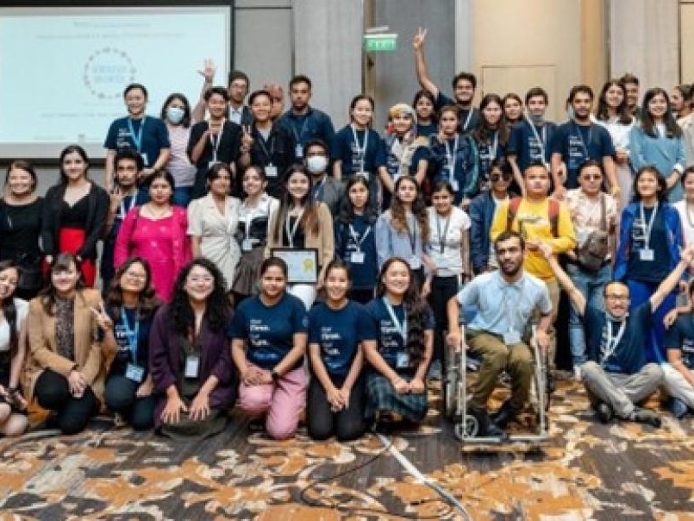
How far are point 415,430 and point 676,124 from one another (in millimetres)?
3248

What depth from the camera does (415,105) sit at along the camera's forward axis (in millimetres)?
5568

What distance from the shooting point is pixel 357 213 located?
4.83 metres

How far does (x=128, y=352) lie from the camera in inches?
167

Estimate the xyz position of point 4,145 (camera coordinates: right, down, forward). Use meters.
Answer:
(-3.73, -1.27, 8.40)

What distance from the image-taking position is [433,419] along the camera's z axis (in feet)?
13.4

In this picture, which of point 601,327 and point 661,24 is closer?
point 601,327

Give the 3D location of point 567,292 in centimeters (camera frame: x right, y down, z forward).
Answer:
(143, 21, 461)

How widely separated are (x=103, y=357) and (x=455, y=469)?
7.13 feet

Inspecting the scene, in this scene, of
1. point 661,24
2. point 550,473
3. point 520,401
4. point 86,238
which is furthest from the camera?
point 661,24

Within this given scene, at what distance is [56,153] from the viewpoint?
27.4 feet

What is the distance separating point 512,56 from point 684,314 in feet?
19.8

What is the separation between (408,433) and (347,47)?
492 cm

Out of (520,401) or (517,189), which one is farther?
(517,189)

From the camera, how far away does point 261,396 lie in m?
3.97

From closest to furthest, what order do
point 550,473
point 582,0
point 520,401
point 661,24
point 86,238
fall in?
point 550,473, point 520,401, point 86,238, point 661,24, point 582,0

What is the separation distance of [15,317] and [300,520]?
2.26m

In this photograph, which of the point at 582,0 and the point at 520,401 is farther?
the point at 582,0

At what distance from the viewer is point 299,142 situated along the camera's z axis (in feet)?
18.0

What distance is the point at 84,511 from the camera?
9.50 ft

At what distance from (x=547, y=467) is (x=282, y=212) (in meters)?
2.33

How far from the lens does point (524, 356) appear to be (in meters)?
3.72

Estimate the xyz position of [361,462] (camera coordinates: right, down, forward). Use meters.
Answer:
(0.07, 0.94, 3.40)
